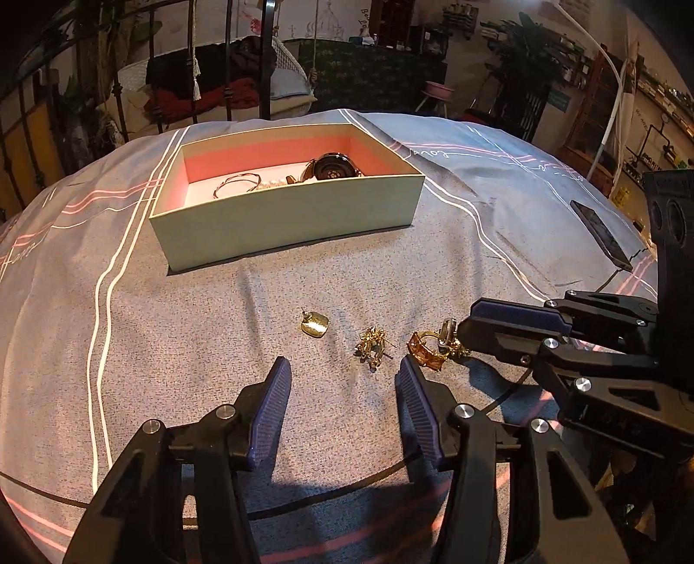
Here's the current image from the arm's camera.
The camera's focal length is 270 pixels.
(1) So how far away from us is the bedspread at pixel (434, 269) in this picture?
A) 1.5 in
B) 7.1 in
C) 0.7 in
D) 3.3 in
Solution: B
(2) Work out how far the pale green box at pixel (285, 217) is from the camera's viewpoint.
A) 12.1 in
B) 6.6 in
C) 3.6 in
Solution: B
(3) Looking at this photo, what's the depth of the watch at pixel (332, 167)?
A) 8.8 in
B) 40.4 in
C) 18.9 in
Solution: A
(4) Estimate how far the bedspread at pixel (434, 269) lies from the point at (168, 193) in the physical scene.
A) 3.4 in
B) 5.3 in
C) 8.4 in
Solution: C
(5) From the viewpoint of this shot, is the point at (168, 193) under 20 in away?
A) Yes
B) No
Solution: A
